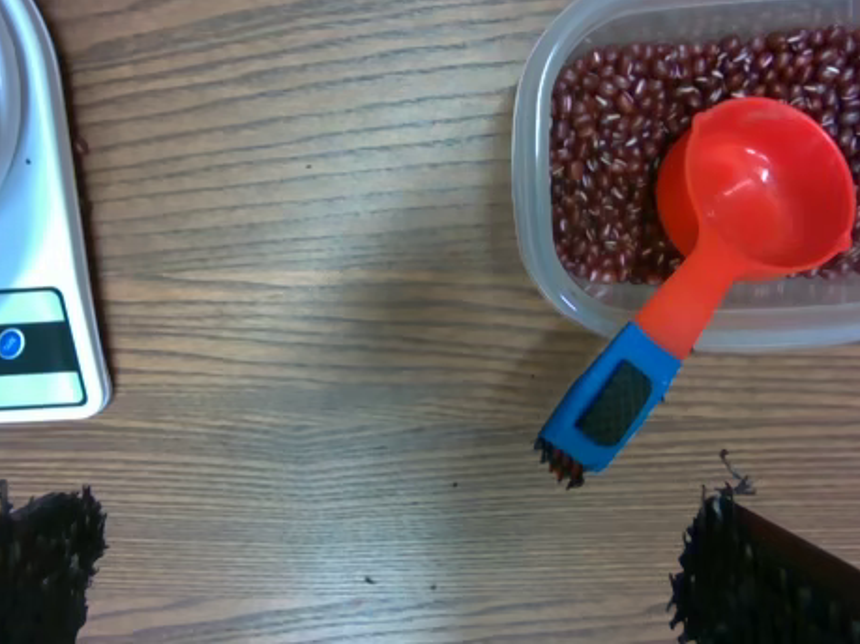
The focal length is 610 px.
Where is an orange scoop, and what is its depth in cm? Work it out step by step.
Location: (754, 169)
Opposite edges: (676, 143), (765, 277)
Size in the image = sqrt((765 - 676)^2 + (277 - 143)^2) = 161 px
Actual size ≈ 5.4 cm
Depth = focal length * actual size / size in the image = 610 * 5.4 / 161 = 20.5 cm
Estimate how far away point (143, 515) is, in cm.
29.5
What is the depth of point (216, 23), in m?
0.255
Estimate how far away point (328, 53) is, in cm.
25.6
